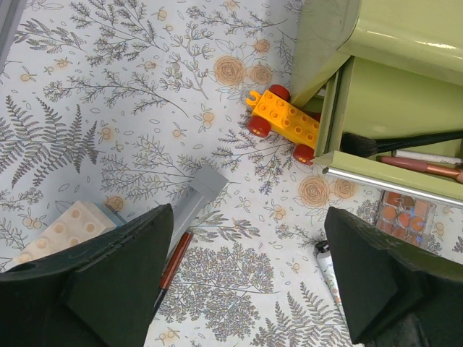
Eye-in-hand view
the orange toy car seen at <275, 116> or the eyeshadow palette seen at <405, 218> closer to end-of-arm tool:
orange toy car
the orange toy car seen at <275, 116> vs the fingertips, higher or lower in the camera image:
higher
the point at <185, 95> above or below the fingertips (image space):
above
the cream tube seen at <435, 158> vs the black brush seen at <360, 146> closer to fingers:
black brush
